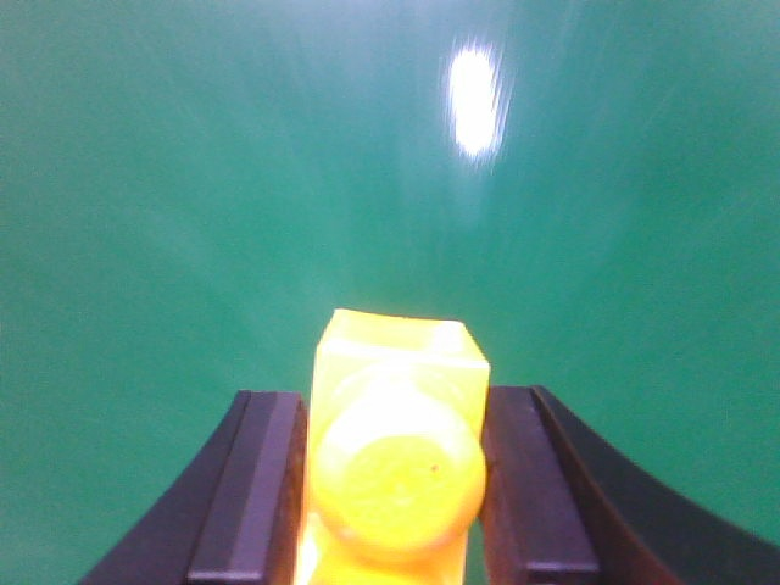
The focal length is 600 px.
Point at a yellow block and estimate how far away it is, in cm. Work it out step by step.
Pixel: (394, 484)
Edge pixels: (308, 446), (483, 461)
Apparent size = sqrt((483 - 308)^2 + (461 - 446)^2) = 176 px
Actual size: about 2.9 cm
Depth = focal length * actual size / apparent size = 600 * 2.9 / 176 = 9.9 cm
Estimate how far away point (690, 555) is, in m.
0.07
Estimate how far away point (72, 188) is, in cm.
21.5
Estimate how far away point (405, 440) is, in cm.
9.6
